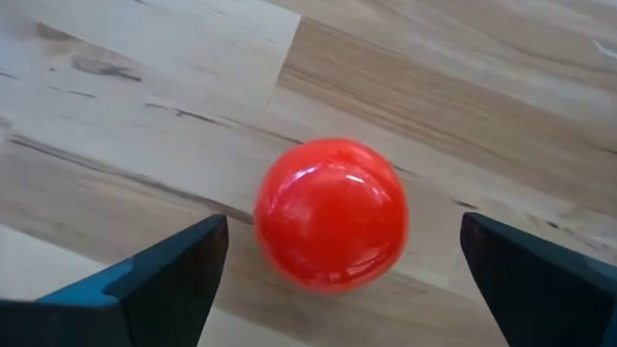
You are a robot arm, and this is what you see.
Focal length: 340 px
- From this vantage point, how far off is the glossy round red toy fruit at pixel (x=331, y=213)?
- around 0.113 m
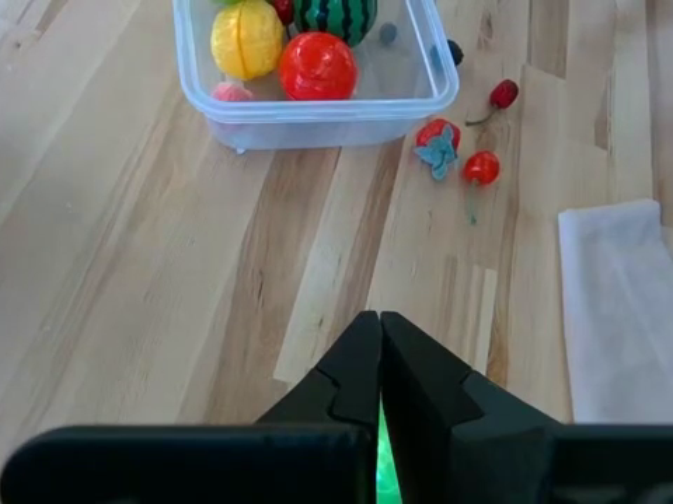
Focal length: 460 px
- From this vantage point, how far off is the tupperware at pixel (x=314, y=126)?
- around 0.285 m
